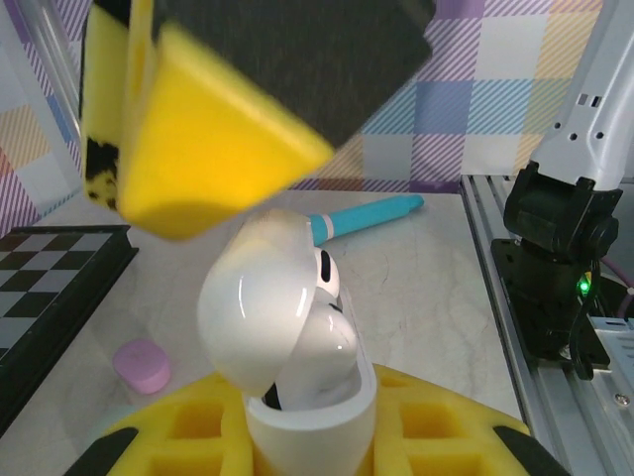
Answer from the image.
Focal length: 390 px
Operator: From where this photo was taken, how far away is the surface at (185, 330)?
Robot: 16.8 inches.
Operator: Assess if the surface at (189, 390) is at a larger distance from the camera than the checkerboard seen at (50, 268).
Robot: No.
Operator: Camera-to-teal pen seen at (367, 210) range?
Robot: 22.0 inches.
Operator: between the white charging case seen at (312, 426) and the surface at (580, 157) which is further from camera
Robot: The surface at (580, 157).
